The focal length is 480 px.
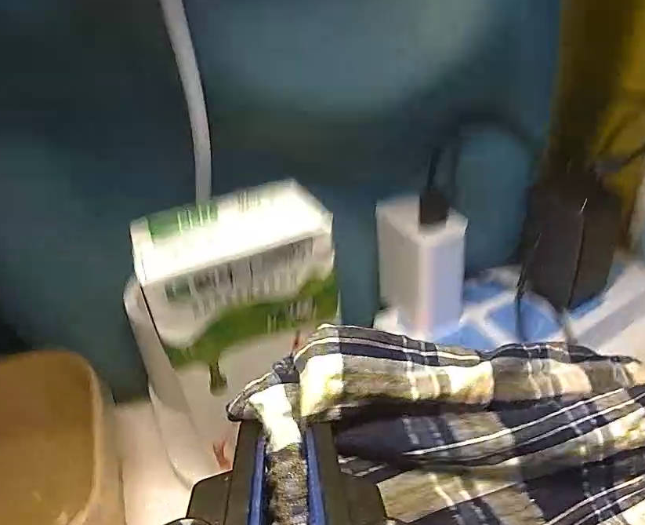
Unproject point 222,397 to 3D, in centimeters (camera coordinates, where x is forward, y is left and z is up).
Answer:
(17.5, 3.8, -5.1)

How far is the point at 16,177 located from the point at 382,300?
192 mm

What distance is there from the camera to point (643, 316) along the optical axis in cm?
27.1

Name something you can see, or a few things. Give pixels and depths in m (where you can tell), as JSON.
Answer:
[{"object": "white charger", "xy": [421, 260], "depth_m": 0.225}, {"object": "green-and-white carton", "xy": [237, 284], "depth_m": 0.156}, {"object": "pants", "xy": [636, 488]}]

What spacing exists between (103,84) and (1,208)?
6.9 cm

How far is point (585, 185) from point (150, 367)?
0.242 meters

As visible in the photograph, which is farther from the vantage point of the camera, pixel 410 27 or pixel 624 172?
pixel 624 172

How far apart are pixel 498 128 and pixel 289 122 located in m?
0.097

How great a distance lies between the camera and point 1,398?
178 mm

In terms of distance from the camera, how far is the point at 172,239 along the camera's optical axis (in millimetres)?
160

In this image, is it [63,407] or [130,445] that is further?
[130,445]

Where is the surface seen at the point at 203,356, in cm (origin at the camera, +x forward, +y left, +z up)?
(16.4, 4.2, -3.3)

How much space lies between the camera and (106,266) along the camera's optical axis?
0.204 m

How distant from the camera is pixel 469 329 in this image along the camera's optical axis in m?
0.241

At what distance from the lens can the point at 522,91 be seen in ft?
0.643

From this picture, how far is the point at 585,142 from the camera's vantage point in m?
0.236

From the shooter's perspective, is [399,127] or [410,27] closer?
[410,27]

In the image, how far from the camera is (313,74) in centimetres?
17.3
